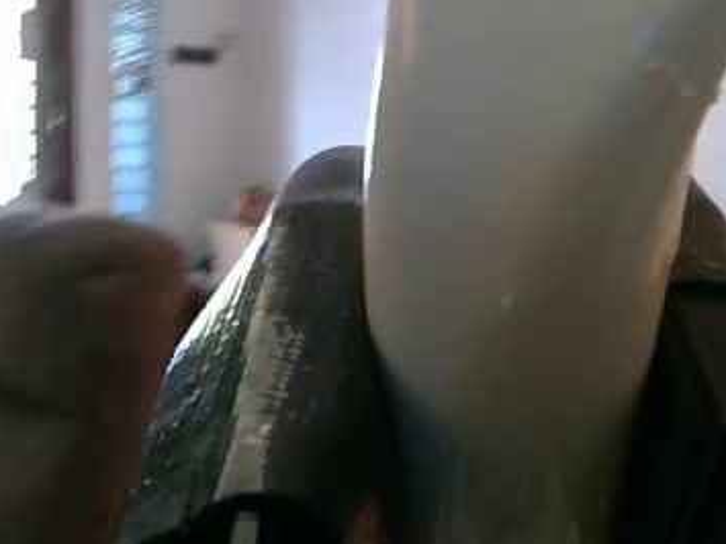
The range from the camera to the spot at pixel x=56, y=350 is 912 millimeters.
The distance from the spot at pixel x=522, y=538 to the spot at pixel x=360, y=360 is 21 millimeters.
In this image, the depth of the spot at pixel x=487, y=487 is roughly 65 millimeters.
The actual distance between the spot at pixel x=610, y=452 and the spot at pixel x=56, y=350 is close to 918 millimeters.
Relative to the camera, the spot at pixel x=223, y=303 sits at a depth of 66 millimeters.
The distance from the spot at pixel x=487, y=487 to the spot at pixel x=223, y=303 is 25 millimeters.
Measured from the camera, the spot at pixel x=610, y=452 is 65 millimeters away.
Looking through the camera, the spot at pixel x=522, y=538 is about 68 millimeters away.
